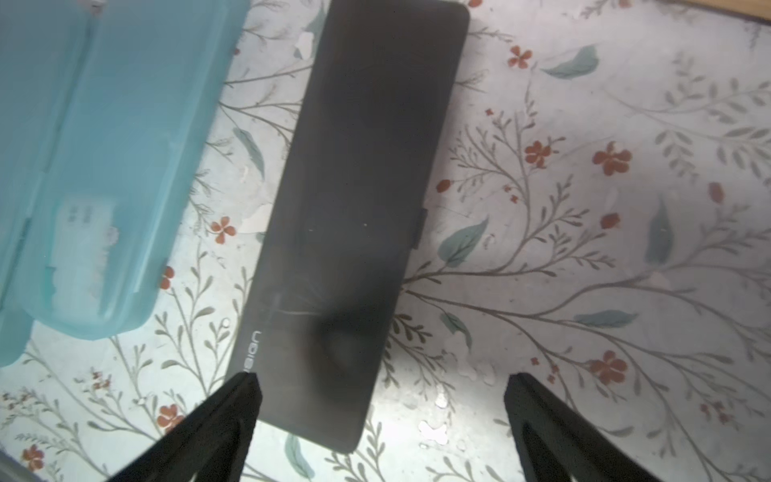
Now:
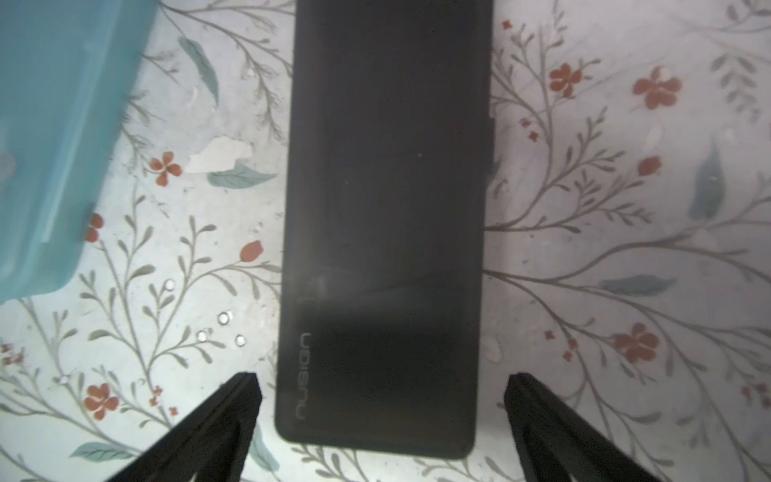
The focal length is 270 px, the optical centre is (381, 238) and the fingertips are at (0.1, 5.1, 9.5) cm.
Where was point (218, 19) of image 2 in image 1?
[263, 113]
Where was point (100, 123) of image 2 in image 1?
[176, 197]
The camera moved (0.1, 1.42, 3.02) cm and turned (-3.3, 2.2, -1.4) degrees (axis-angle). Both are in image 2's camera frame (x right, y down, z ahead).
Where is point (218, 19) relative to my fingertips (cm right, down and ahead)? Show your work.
Match in image 1: (263, 113)
Lens distortion: small
Without the rotation = (263, 113) rotated by (3.3, -2.2, 1.4) degrees = (250, 88)
Shift in y = 88 - 19 = 69 px
Pixels from centre = 88 - 238 = -150 px
Depth = (focal length × move down - pixels from centre × move ahead) / shift = (270 × 1.42 - (-150) × 3.02) / 69 = (383.4 - (-453)) / 69 = 836.4 / 69 = 12.1 cm
Right of the camera ≈ -7.3 cm
Down from the camera ≈ -9.2 cm
Offset = (right, down, depth) - fingertips = (-7.3, -9.2, 12.1) - (0.1, 5.1, 9.5) = (-7.4, -14.3, 2.6) cm
Between the fingers? no
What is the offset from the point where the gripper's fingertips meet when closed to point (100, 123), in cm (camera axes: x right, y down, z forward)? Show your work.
Match in image 1: (176, 197)
Lens distortion: small
Without the rotation = (176, 197) rotated by (3.3, -2.2, 1.4) degrees = (158, 174)
Shift in x = 158 - 100 = 58 px
Pixels from centre = 158 - 381 = -223 px
Depth = (focal length × move right - pixels from centre × move ahead) / shift = (270 × 0.1 - (-223) × 3.02) / 58 = (27 - (-673.46)) / 58 = 700.46 / 58 = 12.1 cm
Right of the camera ≈ -12.6 cm
Down from the camera ≈ -4.8 cm
Offset = (right, down, depth) - fingertips = (-12.6, -4.8, 12.1) - (0.1, 5.1, 9.5) = (-12.7, -9.9, 2.6) cm
Between the fingers? no
